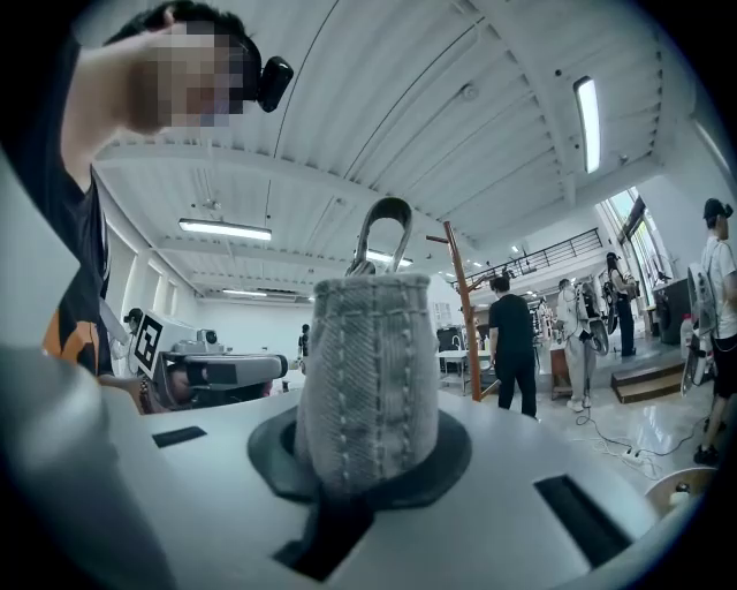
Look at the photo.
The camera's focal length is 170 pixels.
Between the surface at column 244, row 248 and the surface at column 356, row 156, which is nearer the lens?
the surface at column 356, row 156
Tell me which of the grey stitched strap near column 372, row 379 and the surface at column 265, row 285 sits nearer to the lens. Not visible? Then just say "None".
the grey stitched strap near column 372, row 379
Identify whichever of the surface at column 260, row 212 and the surface at column 481, row 299 lies farther from the camera.
the surface at column 481, row 299
